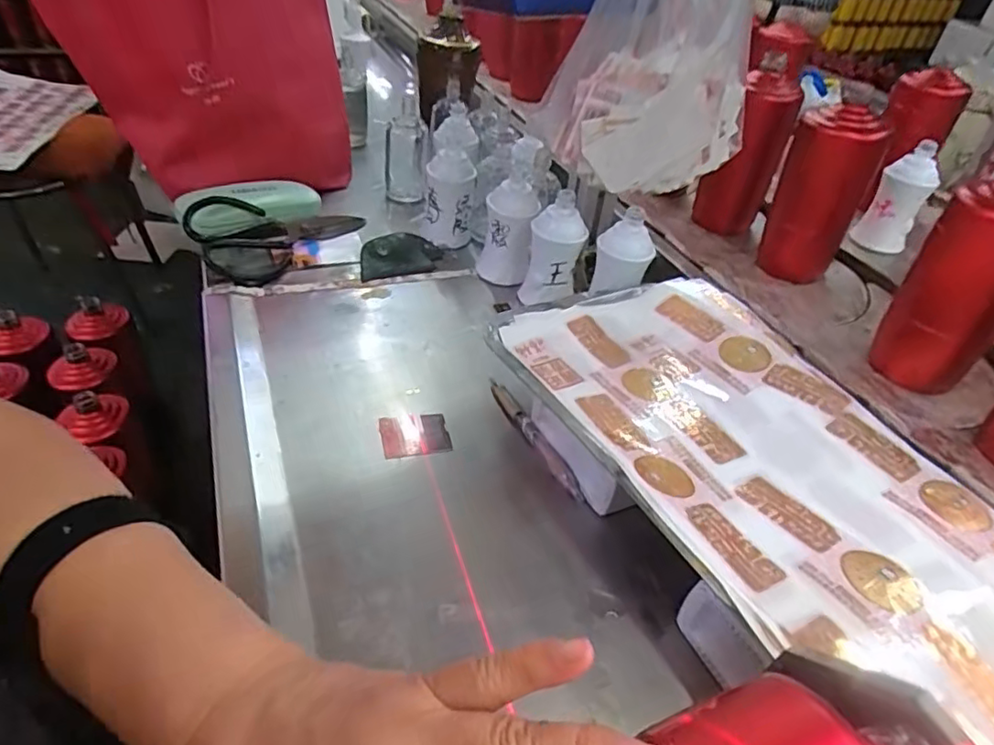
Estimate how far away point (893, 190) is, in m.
0.665
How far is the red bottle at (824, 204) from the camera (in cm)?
65.0
